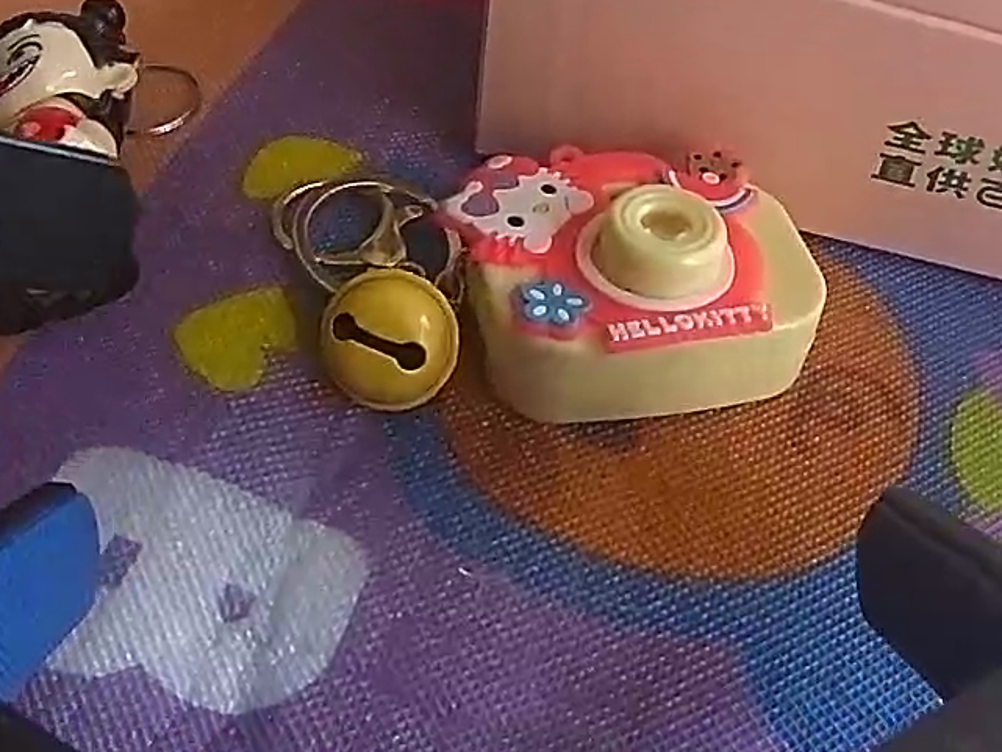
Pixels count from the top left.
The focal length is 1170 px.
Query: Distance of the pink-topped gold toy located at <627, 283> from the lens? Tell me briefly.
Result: Maybe 0.173m.
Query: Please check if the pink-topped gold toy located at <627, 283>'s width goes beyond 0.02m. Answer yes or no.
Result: yes
